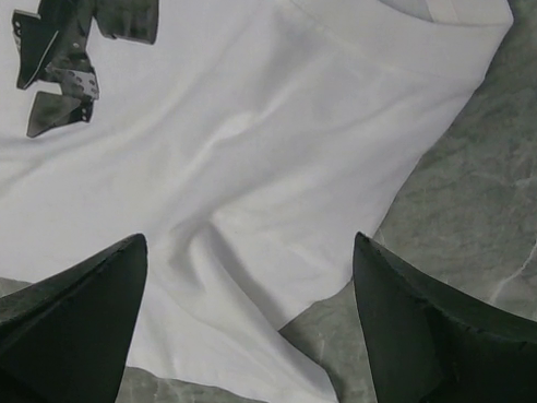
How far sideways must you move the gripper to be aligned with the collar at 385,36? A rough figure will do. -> right 6 cm
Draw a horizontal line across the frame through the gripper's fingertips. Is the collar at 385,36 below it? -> no
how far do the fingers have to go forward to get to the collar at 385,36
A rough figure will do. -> roughly 11 cm
